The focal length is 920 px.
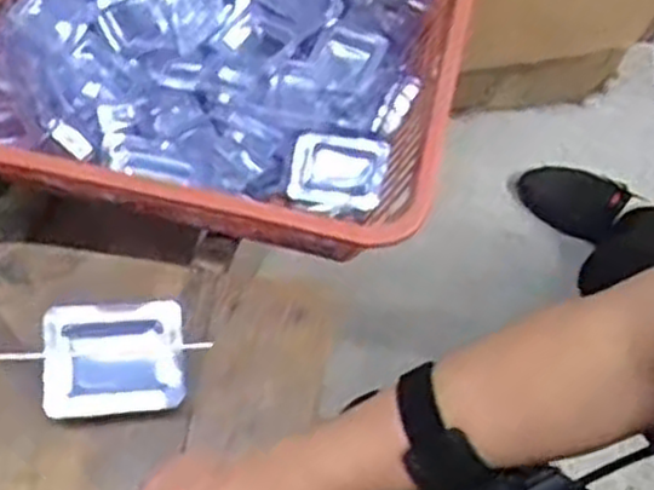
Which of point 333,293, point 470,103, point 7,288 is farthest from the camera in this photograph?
point 470,103

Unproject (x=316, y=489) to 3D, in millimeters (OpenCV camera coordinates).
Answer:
(-5, 126, 472)

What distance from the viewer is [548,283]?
4.265 feet

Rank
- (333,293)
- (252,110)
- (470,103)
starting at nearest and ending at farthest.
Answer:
(252,110)
(333,293)
(470,103)

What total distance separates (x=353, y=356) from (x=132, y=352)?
0.69 metres

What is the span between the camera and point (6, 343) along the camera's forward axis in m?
0.62

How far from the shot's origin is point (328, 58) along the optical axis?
3.287 ft

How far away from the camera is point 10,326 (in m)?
0.63

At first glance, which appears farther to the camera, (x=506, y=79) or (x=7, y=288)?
(x=506, y=79)

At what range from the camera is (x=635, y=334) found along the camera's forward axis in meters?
0.43

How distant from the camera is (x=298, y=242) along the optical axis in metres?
0.92

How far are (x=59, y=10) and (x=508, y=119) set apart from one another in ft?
2.35

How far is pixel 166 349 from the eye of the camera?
1.942ft

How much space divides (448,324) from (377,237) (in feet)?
1.59

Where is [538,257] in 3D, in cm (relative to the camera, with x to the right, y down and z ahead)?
(29.5, 1.7, 130.8)

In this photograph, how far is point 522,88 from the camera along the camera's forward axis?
1.37 meters

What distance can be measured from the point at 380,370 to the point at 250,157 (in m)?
0.43

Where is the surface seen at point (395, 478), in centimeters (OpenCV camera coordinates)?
(3.4, 11.8, 46.3)

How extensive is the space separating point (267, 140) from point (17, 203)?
0.42 meters

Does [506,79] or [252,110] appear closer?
[252,110]

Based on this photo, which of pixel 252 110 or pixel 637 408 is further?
pixel 252 110

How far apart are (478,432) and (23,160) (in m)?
0.54

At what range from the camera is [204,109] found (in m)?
0.97
